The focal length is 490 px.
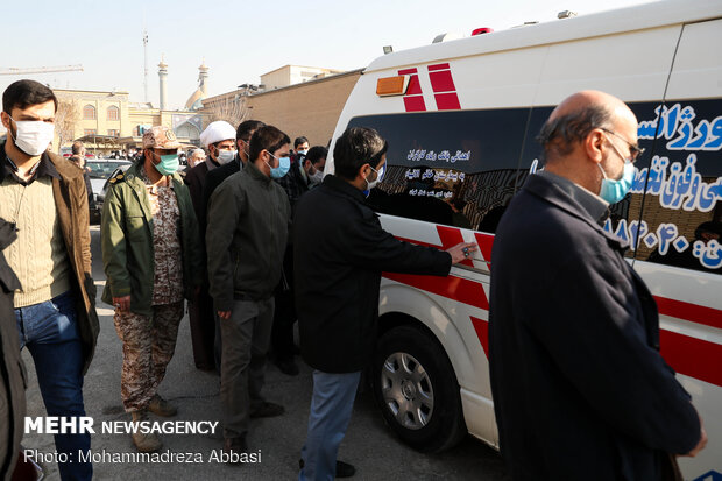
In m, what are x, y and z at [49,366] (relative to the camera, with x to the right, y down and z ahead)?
(-1.54, 0.62, 2.44)

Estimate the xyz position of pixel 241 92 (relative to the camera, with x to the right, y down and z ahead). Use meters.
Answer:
(-11.18, -13.86, 46.06)

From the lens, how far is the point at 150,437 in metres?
3.17

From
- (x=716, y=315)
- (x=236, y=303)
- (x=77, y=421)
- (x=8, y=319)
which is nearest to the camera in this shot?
(x=716, y=315)

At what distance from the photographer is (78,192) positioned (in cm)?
254

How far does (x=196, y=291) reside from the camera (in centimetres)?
346

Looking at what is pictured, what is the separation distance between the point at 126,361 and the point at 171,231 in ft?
2.92

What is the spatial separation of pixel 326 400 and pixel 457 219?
1.17 meters

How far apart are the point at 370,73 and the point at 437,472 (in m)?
2.64

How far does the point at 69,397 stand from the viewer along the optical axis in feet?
8.11

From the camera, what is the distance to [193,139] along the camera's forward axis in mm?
53250

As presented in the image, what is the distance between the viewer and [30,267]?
231cm

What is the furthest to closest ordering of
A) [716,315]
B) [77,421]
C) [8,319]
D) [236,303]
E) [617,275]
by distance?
[236,303] → [77,421] → [8,319] → [716,315] → [617,275]

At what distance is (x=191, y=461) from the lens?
3082 mm

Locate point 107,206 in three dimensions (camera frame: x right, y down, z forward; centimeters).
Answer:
(-153, -20, 297)

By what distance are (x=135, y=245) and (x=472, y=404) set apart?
2.20 metres

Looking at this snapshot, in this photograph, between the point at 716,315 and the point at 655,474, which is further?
the point at 716,315

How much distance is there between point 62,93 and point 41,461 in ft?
268

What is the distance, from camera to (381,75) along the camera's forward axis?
11.0 feet

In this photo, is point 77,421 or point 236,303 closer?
point 77,421

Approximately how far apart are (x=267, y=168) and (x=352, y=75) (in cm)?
2456

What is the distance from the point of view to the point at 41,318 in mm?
2348

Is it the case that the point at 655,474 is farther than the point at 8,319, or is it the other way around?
the point at 8,319
